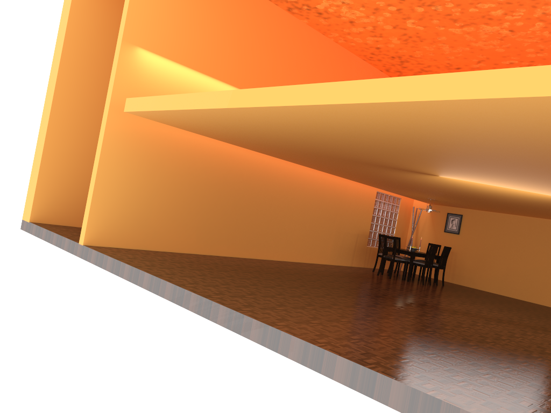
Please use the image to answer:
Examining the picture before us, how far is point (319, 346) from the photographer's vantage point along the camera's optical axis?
131 inches

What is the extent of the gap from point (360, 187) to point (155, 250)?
16.1 feet

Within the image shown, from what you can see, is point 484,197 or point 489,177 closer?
point 489,177

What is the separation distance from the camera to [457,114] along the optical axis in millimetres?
3148

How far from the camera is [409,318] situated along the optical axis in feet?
16.7

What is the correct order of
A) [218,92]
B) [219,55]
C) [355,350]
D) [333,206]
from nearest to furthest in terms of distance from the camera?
[355,350] → [218,92] → [219,55] → [333,206]

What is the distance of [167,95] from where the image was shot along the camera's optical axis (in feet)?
16.8

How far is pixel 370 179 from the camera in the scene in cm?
829

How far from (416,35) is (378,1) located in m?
1.27

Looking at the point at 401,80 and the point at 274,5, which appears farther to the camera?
the point at 274,5

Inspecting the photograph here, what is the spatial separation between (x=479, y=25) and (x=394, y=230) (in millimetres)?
5266

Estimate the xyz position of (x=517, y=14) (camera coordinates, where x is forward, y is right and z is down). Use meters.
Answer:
(6.67, 3.38, -2.69)

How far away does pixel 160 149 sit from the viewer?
6.65m

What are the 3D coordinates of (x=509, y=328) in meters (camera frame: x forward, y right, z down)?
(5.71, 2.81, 1.46)

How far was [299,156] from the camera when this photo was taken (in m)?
6.97

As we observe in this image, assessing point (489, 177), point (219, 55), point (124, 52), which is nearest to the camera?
point (489, 177)

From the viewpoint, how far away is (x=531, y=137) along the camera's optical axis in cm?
340

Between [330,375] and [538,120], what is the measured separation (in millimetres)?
2099

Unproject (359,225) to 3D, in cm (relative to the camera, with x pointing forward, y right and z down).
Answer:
(1024, 181, 40)

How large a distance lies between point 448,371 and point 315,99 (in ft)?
7.12

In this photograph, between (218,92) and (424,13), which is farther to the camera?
(424,13)

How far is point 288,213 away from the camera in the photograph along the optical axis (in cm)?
864

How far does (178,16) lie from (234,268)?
3.56 metres
